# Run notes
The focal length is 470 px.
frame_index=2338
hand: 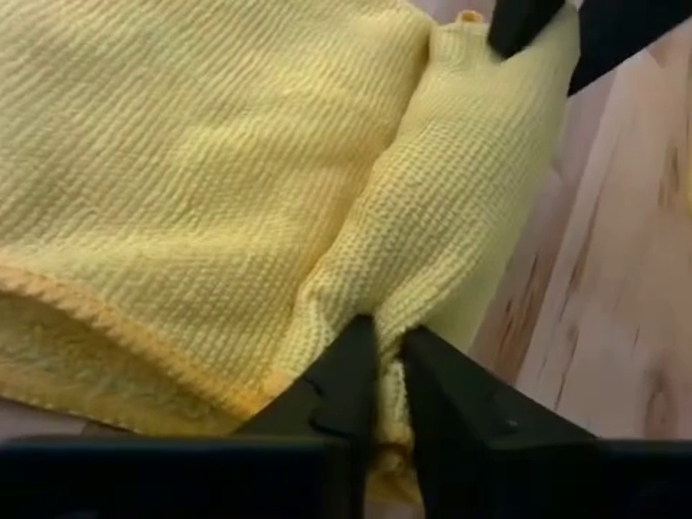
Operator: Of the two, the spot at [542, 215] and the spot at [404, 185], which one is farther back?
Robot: the spot at [542, 215]
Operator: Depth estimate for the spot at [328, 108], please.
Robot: 12.1 centimeters
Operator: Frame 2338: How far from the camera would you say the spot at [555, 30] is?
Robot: 12.9 centimeters
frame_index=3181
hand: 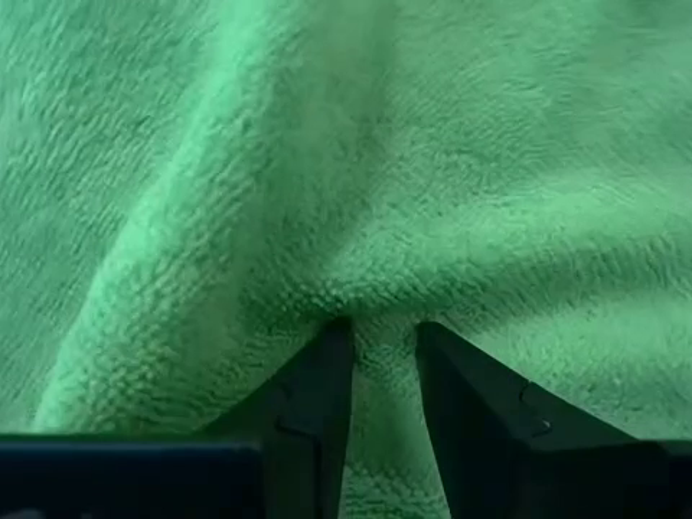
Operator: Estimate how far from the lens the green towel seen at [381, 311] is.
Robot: 9.9 centimeters
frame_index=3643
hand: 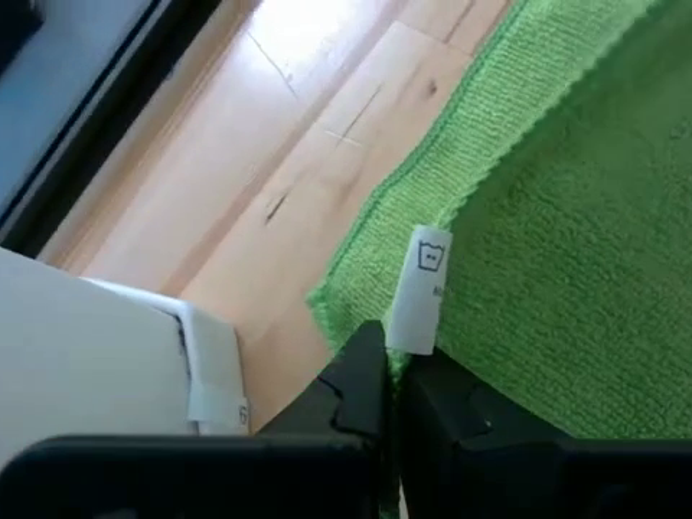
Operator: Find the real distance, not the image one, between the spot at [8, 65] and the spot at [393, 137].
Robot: 263.2 centimeters
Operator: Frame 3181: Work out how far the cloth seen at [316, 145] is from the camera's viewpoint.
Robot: 9.6 centimeters
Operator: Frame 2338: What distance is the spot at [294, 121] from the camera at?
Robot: 11.9 centimeters
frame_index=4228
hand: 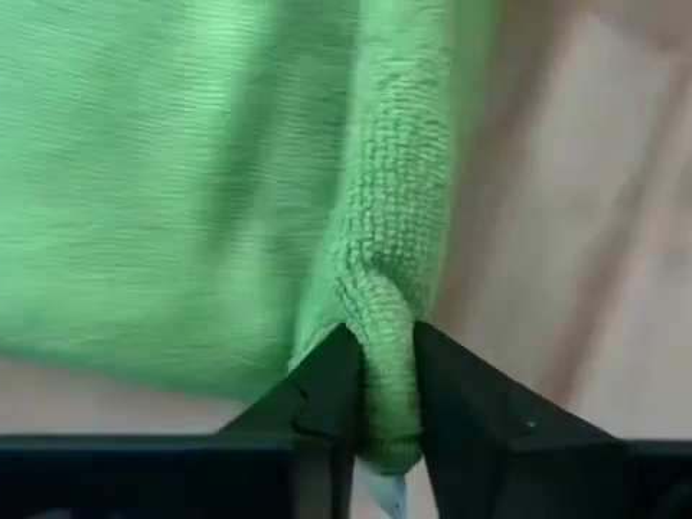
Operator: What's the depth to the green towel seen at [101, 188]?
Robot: 12.0 centimeters
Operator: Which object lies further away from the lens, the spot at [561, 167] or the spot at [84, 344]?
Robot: the spot at [561, 167]
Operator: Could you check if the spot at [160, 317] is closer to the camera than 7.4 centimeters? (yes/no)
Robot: no
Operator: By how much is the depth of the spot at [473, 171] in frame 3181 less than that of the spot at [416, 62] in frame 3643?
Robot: 6.4 centimeters
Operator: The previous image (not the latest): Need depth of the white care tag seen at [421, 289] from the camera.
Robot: 9.2 centimeters
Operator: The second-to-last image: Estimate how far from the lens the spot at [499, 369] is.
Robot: 12.5 centimeters
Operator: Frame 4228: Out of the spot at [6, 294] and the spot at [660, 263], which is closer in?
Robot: the spot at [6, 294]
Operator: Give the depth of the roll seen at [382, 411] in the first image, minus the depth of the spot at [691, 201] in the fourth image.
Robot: -5.3 centimeters
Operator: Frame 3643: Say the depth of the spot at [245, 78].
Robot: 20.2 centimeters
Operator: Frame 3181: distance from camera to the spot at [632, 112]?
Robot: 10.7 centimeters
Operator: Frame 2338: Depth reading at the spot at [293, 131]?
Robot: 11.8 centimeters
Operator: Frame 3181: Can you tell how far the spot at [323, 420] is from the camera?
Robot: 6.2 centimeters
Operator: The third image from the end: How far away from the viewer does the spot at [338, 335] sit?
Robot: 9.4 centimeters
